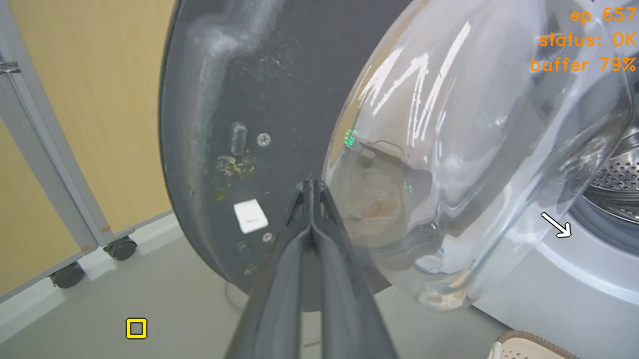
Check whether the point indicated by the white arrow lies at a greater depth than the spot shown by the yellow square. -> nope
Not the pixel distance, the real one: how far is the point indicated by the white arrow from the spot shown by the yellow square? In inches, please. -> 34.8 inches
